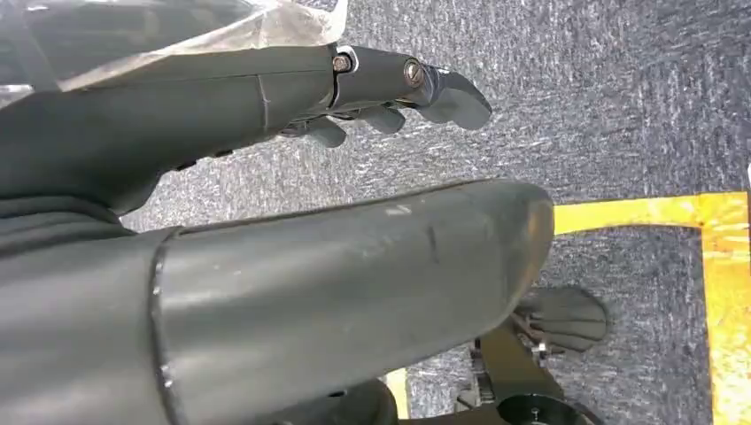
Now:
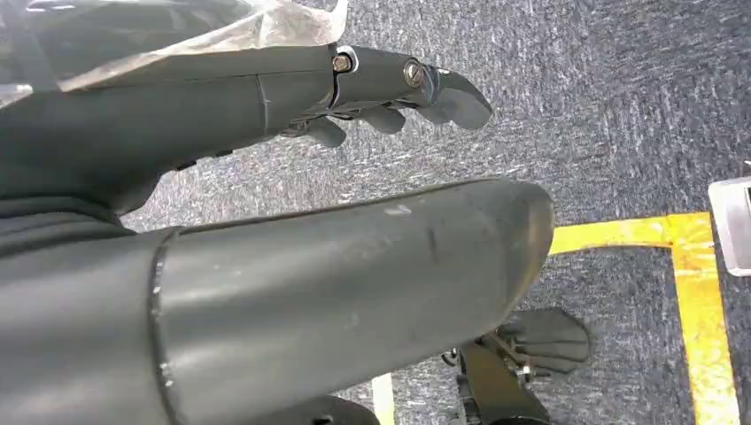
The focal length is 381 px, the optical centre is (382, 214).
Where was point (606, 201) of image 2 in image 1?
[634, 178]
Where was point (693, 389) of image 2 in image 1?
[713, 372]
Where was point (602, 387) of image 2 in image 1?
[617, 366]
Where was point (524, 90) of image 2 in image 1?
[553, 58]
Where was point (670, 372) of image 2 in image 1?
[690, 355]
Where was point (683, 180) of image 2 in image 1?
[720, 157]
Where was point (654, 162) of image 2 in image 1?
[691, 137]
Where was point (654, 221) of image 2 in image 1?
[684, 200]
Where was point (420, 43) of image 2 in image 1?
[444, 7]
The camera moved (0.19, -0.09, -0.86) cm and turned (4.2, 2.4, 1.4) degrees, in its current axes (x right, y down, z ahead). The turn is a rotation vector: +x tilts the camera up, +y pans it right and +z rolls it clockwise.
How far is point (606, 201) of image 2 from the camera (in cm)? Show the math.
Match in image 1: (634, 178)
Lens distortion: small
Without the rotation = (634, 178) rotated by (-4.2, -2.4, -1.4) degrees = (610, 201)
Shift in x = 610 - 606 = 4 px, too small to triangulate
Depth by eye ~ 53.4 cm
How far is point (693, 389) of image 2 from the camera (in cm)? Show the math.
Match in image 1: (713, 372)
Lens distortion: small
Without the rotation = (713, 372) rotated by (-4.2, -2.4, -1.4) degrees = (700, 391)
Shift in x = 700 - 693 = 7 px, too small to triangulate
Depth by eye ~ 48.3 cm
